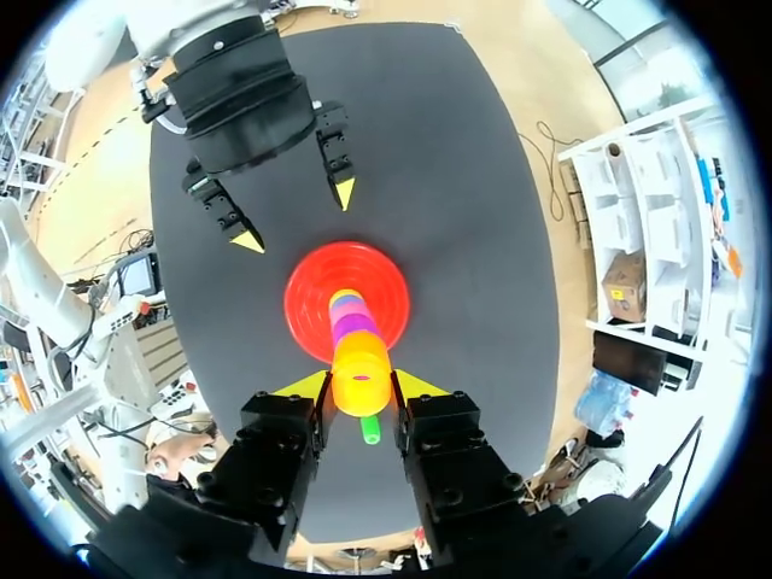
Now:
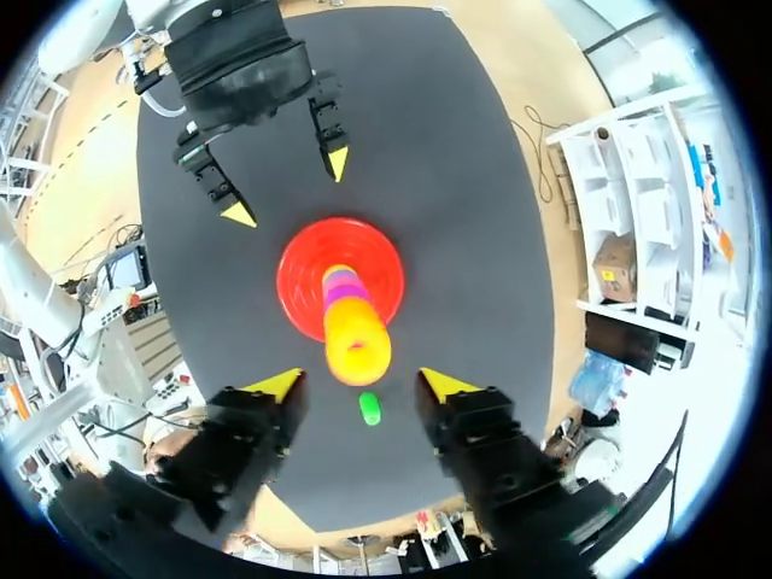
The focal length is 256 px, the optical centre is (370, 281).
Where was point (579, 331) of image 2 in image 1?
[587, 351]
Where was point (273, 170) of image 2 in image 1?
[282, 192]
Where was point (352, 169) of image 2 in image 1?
[359, 197]
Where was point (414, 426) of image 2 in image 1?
hidden
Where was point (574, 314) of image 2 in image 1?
[582, 333]
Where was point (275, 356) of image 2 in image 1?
[280, 373]
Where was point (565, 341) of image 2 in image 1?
[571, 362]
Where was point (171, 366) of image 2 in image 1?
[178, 373]
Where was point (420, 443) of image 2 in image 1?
hidden
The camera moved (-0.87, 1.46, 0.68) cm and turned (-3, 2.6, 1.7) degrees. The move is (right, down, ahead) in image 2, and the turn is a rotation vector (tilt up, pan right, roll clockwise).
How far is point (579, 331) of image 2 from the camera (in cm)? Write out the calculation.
Match in image 1: (587, 351)
Lens distortion: too large to triangulate
Depth by eye ≈ 127.9 cm
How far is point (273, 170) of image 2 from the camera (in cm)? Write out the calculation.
Match in image 1: (282, 192)
Lens distortion: too large to triangulate
Depth by eye ≈ 31.9 cm
